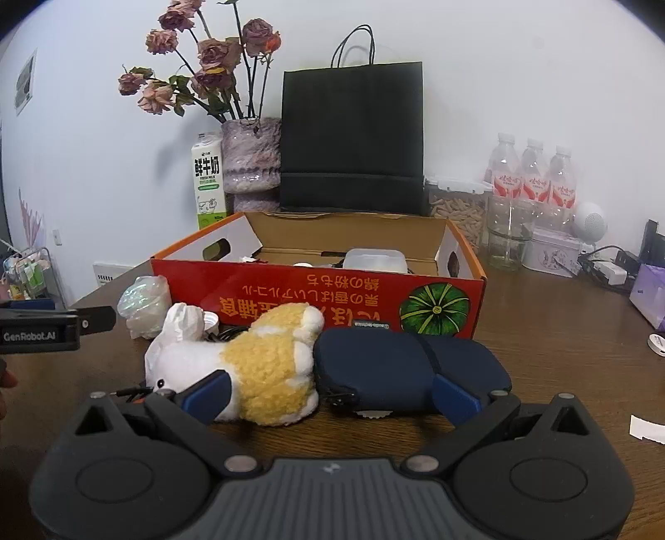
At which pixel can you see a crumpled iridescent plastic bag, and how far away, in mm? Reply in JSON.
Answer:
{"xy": [144, 301], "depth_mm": 260}

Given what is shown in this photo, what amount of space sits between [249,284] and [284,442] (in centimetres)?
14.7

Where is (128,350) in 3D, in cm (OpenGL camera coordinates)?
(-21.2, -5.2, -26.6)

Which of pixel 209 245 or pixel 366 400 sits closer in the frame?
pixel 366 400

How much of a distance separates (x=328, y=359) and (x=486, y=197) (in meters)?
0.423

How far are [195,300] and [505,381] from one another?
0.964 ft

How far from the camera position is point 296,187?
537 millimetres

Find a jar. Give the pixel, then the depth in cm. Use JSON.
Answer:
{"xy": [457, 212], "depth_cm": 47.6}

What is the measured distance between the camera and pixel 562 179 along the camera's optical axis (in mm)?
436

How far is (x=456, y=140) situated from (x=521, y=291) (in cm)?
33.2

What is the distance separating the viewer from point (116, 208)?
0.854m

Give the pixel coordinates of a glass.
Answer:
(509, 233)

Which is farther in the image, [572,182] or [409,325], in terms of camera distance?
[572,182]

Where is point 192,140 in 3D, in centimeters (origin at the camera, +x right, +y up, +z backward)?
(-37.0, 41.8, -67.2)

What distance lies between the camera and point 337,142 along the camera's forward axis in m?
0.486

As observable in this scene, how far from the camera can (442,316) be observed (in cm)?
25.1

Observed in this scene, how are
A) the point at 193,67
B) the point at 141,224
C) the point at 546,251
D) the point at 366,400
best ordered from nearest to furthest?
the point at 366,400 → the point at 546,251 → the point at 193,67 → the point at 141,224

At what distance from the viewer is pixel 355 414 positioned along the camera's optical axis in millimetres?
204

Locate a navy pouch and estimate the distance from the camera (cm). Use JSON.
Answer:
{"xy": [407, 370], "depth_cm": 18.2}

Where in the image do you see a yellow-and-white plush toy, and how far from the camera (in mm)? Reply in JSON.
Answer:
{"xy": [266, 366], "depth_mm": 170}

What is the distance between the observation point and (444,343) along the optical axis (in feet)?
0.698

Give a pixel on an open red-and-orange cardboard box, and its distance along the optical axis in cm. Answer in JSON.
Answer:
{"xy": [316, 291], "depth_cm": 26.4}

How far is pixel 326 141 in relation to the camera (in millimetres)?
489
